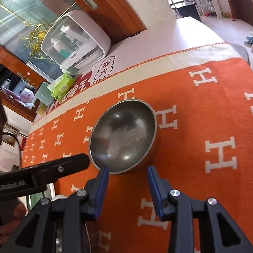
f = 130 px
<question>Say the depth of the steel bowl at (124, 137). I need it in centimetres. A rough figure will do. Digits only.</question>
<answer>20</answer>
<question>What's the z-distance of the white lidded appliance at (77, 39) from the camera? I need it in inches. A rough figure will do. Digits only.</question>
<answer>17</answer>
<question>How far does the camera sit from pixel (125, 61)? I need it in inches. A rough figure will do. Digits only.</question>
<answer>15</answer>
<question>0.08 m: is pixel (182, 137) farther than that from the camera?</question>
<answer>yes</answer>
